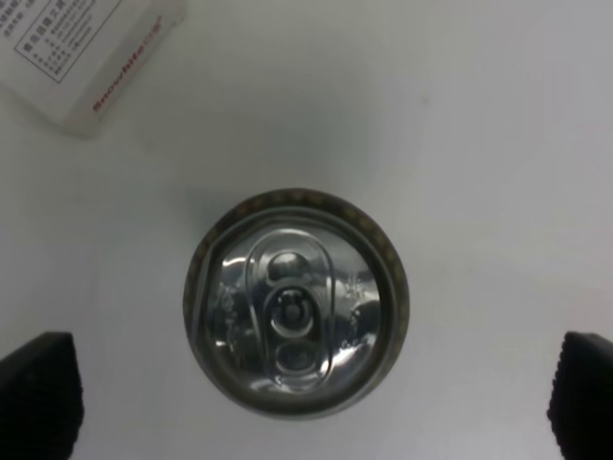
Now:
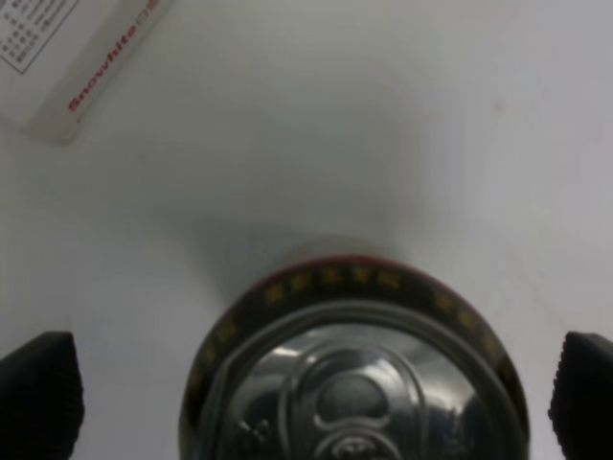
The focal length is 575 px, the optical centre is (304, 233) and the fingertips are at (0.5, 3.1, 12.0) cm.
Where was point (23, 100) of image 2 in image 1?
[59, 103]
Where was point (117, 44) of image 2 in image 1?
[129, 60]
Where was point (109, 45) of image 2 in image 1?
[123, 61]
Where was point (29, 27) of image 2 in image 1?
[63, 48]
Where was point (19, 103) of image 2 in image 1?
[56, 106]
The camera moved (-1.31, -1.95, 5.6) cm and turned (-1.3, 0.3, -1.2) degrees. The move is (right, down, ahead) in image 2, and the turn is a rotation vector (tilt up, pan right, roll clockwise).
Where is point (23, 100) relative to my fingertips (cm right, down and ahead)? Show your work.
In image 1: (59, 103)
Lens distortion: small
Corrected for the turn = (59, 103) rotated by (1.3, -0.3, 1.2) degrees = (57, 84)
Disparity in x = 57 − 23 = 34 px
Pixels from centre = 57 − 304 = -247 px
Depth = (focal length × move right − pixels from centre × move ahead) ÷ disparity = (575 × (-1.31) − (-247) × 5.6) ÷ 34 = (-753.25 − (-1383.2)) ÷ 34 = 629.95 ÷ 34 = 18.5 cm
Right of the camera = (x − centre x) × depth ÷ focal length = (23 − 304) × 18.5 ÷ 575 = -9.0 cm
Down from the camera = (y − centre y) × depth ÷ focal length = (100 − 233) × 18.5 ÷ 575 = -4.3 cm
From the fingertips = (right, down, depth) − fingertips = (-9.0, -4.3, 18.5) − (0.5, 3.1, 12.0) = (-9.5, -7.4, 6.5) cm
Is that point where the fingertips would close? no
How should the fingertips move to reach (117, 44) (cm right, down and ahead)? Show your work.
In image 1: (129, 60)
Lens distortion: small, but there's too little parallax to triangulate reliably
Estimated depth ≈ 19.1 cm
Right of the camera = (x − centre x) × depth ÷ focal length = (117 − 304) × 19.1 ÷ 575 = -6.2 cm
Down from the camera = (y − centre y) × depth ÷ focal length = (44 − 233) × 19.1 ÷ 575 = -6.3 cm
From the fingertips = (right, down, depth) − fingertips = (-6.2, -6.3, 19.1) − (0.5, 3.1, 12.0) = (-6.7, -9.4, 7.1) cm
Is that point where the fingertips would close? no
